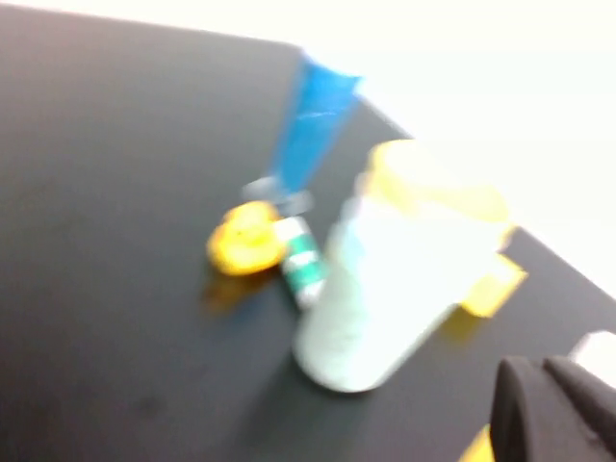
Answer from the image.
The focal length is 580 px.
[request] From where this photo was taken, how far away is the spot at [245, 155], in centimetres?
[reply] 51.4 cm or so.
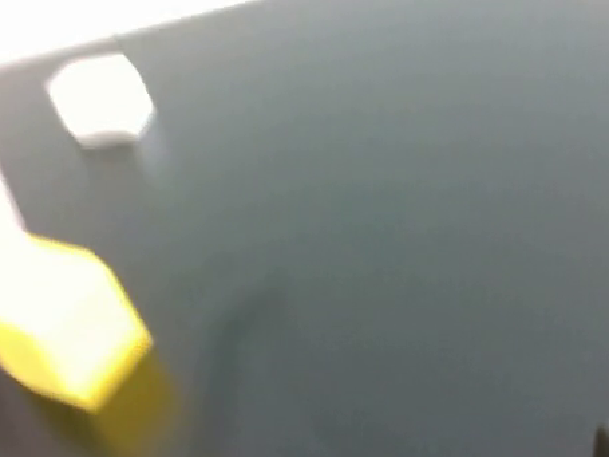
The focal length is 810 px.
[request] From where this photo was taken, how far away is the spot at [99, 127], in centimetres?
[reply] 43.9 cm or so.
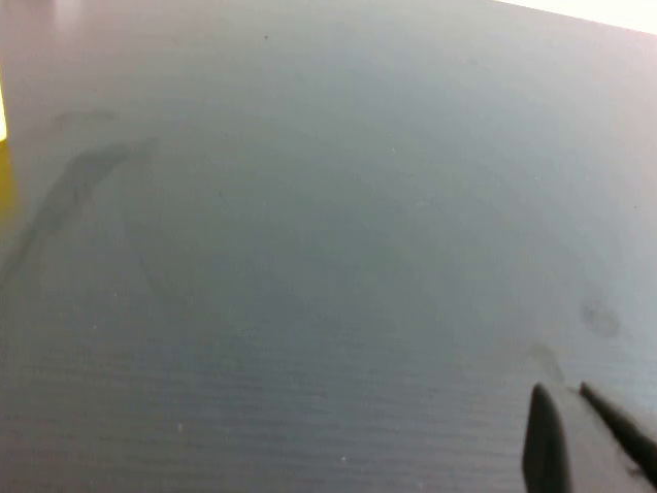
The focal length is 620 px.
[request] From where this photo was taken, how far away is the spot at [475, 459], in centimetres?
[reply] 18.8 cm or so.
